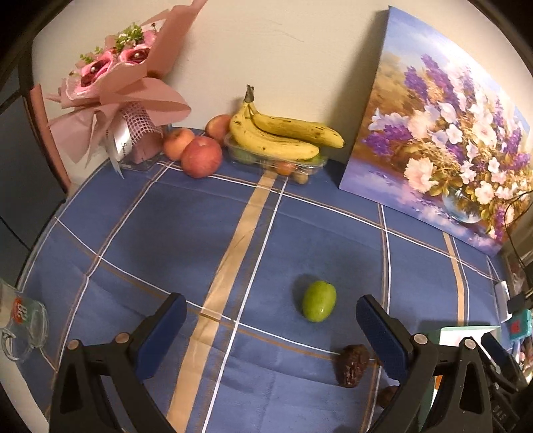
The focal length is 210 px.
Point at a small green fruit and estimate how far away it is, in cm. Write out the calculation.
Location: (318, 301)
Opposite edges: (308, 321), (328, 282)
Apparent size = √((328 − 308)² + (321 − 282)²) = 44 px
Actual size ≈ 5.0 cm
Depth = focal length × actual size / apparent size = 210 × 5.0 / 44 = 23.9 cm
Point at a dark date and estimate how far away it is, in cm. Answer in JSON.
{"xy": [353, 365], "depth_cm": 18.2}
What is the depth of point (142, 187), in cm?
32.4
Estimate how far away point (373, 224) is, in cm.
33.3
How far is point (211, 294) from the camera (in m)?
0.236
